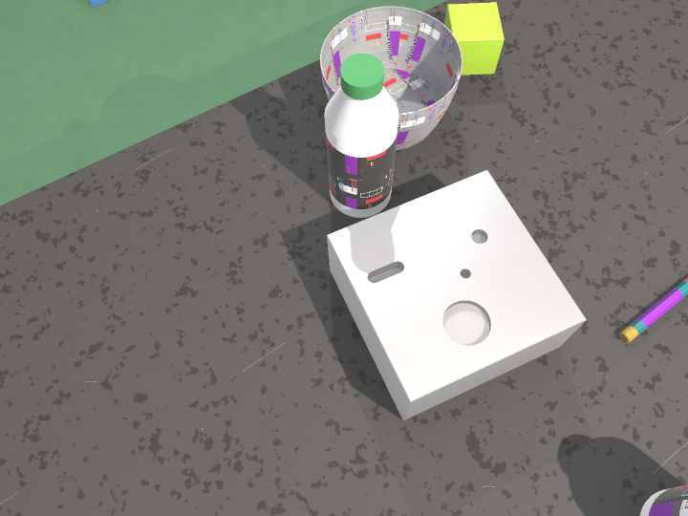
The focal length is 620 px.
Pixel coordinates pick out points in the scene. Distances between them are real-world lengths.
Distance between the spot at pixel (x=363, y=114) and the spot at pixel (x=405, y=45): 19.7 cm
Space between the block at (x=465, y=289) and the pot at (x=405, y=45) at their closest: 7.2 cm
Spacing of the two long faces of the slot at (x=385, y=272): 1.0 cm
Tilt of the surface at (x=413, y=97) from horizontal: 0°
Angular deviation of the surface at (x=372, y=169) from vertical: 0°
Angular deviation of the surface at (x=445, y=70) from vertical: 11°
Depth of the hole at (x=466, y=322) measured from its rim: 0.6 cm
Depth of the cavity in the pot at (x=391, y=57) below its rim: 6.6 cm
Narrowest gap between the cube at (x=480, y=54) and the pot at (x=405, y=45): 1.1 cm
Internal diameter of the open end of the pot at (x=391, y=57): 12.2 cm
